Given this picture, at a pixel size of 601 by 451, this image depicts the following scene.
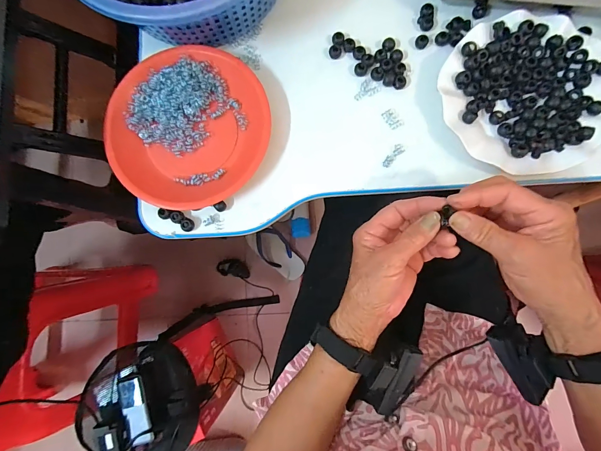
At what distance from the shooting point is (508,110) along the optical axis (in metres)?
0.360

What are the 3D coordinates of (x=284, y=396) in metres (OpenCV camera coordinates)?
(-0.017, 0.188, 0.344)

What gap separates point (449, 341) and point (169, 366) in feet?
1.791

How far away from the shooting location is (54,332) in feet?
3.352

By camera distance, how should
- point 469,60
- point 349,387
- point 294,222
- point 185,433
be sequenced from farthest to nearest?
point 294,222
point 185,433
point 469,60
point 349,387

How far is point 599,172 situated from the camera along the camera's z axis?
349 mm

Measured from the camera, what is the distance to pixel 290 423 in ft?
1.068

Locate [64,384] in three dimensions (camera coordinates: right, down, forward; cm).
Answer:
(-73.8, 49.9, 98.3)

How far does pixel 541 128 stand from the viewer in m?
0.350

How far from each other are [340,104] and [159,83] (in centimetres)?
22.0

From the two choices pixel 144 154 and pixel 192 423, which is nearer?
pixel 144 154

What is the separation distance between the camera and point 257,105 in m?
0.373

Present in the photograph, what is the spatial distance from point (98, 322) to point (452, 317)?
1.042 meters

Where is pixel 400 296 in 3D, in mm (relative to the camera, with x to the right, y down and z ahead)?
(98, 70, 309)

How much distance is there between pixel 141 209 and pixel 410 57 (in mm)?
379

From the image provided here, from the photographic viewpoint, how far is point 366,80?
385 mm

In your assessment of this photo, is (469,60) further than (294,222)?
No

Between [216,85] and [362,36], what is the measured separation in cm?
19.3

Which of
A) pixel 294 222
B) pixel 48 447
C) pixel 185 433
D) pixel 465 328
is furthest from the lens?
pixel 48 447

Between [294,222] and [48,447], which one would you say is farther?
[48,447]

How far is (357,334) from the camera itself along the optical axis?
1.008 feet

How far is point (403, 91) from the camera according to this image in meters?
0.381

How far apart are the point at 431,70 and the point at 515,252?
0.247 m
